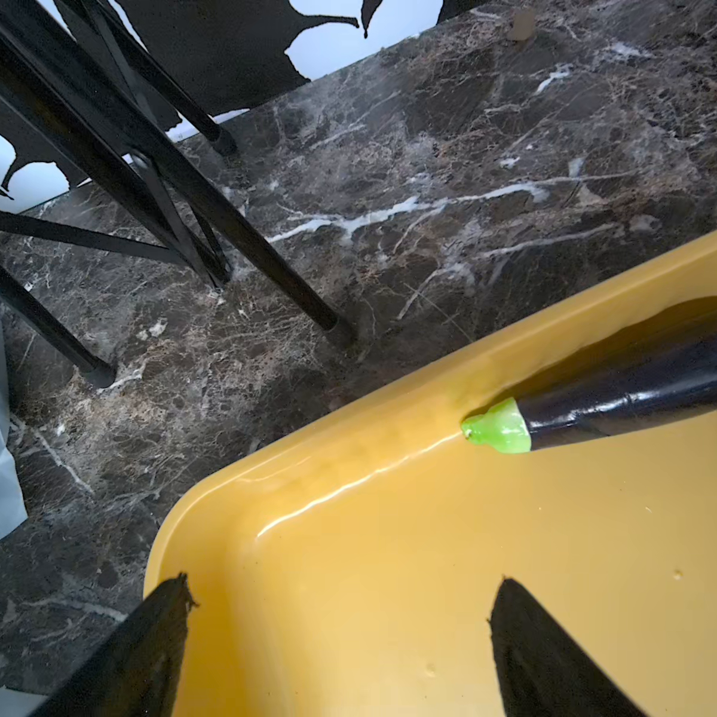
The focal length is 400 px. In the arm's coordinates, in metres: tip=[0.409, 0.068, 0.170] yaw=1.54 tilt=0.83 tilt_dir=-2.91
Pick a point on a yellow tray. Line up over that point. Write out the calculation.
Yellow tray: pixel (387, 559)
Spot straight below the gripper: (407, 550)
Error right in the image: about -0.012 m
Error up in the image: about -0.005 m
Image right, in the arm's axes = (cos(yaw), sin(yaw)) = (cos(1.54), sin(1.54)) = (0.031, 1.000)
Image up, in the arm's axes = (-sin(yaw), cos(yaw)) = (-1.000, 0.031)
Move = error right * image right + error up * image up = -0.012 * (0.031, 1.000) + (-0.005) * (-1.000, 0.031) = (0.005, -0.012) m
Target = tip + move = (0.409, 0.068) + (0.005, -0.012) = (0.414, 0.056) m
Length of the move = sqrt(0.005^2 + (-0.012)^2) = 0.013 m
Lined up to begin with (within 0.02 m)? 0.013 < 0.02, so yes
